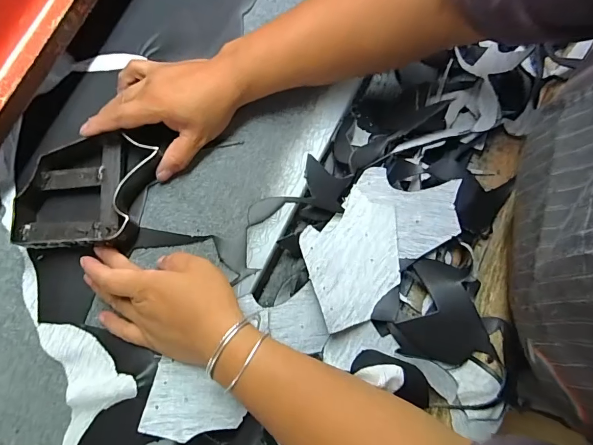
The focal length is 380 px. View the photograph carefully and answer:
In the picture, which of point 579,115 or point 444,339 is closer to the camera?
point 579,115

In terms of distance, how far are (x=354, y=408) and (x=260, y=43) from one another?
32.4 centimetres

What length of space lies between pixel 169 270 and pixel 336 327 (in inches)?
6.35

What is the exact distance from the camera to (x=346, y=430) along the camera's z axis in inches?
10.79

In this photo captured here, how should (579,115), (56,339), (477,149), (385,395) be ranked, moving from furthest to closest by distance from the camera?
(477,149), (56,339), (385,395), (579,115)

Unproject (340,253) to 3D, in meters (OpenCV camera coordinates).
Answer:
(0.043, 0.031, 0.382)

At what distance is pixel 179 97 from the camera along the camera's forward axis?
1.152ft

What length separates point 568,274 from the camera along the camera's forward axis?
20.8 cm

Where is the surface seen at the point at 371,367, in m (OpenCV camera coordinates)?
(0.063, 0.123, 0.327)

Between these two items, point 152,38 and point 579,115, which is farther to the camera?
point 152,38

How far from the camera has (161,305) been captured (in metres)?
0.308

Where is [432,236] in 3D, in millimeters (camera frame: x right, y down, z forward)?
(130, 14, 376)

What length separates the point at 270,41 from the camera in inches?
14.29

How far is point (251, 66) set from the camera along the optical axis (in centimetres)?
36.2

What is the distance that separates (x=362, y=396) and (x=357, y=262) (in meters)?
0.128

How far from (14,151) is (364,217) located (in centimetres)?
36.8

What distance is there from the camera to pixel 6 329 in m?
0.351

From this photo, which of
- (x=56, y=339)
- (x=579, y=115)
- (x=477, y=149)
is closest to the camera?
(x=579, y=115)

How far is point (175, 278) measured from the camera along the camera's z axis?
313 millimetres

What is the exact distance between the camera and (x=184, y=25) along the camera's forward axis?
432mm

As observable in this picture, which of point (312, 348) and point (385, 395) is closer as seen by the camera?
point (385, 395)

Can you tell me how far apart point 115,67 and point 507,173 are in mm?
434

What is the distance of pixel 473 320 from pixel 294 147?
23.6cm
